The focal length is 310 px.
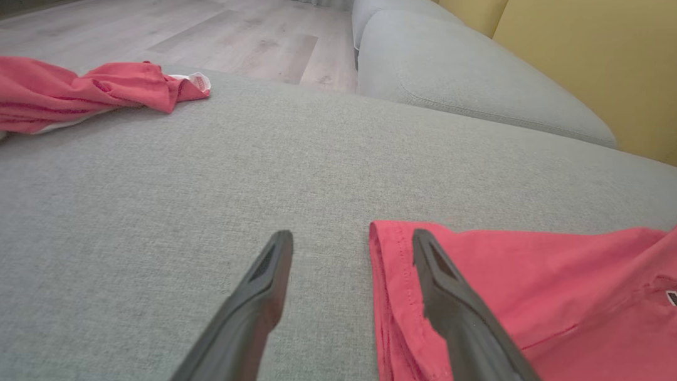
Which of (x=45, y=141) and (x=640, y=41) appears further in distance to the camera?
(x=640, y=41)

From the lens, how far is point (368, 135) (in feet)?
1.070

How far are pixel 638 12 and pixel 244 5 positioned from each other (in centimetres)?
270.8

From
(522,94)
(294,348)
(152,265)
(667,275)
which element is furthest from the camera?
(522,94)

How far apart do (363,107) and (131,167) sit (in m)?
0.264

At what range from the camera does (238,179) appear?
0.788 feet

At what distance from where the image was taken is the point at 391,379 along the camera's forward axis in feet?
0.470

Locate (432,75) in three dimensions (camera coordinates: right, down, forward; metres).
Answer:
(0.205, -0.250, 0.675)

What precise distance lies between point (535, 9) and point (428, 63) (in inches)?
32.61

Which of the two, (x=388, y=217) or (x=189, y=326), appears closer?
(x=189, y=326)

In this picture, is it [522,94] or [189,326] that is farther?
[522,94]

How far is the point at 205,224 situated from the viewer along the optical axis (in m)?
0.203

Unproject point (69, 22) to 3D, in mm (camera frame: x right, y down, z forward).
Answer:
(-1385, -865, 1613)

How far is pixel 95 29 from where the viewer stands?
159.4 centimetres

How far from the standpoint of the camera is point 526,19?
4.011ft

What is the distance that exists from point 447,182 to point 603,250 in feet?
0.427

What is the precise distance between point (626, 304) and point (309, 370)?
8.77 inches

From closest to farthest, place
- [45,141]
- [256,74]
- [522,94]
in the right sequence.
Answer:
[45,141] → [522,94] → [256,74]

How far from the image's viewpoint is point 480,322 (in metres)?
0.067

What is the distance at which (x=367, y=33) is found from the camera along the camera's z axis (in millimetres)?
1341

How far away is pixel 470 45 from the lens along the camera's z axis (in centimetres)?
96.7

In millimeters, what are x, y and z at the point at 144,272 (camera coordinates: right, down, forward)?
(-111, 47, 173)

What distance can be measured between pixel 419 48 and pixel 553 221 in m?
0.697
